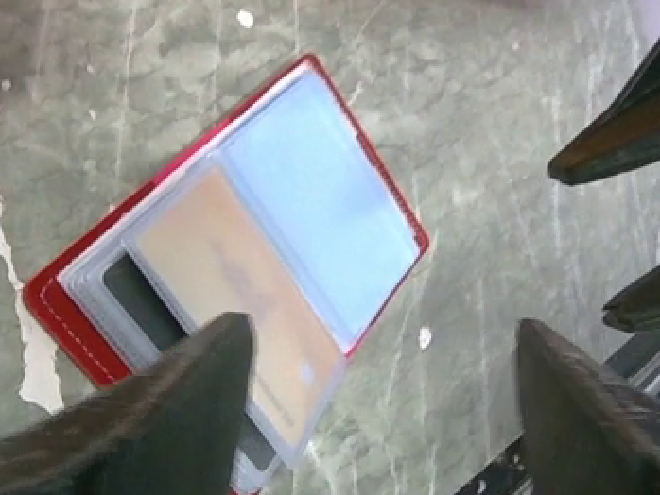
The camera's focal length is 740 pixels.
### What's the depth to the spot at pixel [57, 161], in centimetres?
23.1 cm

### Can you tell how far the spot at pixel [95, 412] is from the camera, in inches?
3.8 in

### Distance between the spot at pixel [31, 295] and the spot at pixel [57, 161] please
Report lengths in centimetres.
4.3 cm

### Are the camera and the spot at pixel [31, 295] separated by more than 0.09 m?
yes

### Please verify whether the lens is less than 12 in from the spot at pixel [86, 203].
yes

